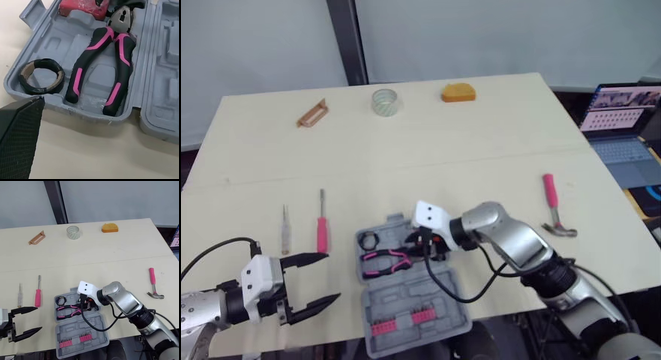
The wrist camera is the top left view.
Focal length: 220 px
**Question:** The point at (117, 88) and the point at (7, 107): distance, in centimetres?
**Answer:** 13.0

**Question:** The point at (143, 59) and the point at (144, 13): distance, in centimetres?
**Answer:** 8.0

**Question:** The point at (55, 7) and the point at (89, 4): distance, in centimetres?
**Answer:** 4.2

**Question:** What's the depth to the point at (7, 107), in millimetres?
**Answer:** 79

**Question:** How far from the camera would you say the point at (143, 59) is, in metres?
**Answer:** 0.222

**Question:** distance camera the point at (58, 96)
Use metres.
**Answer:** 0.193

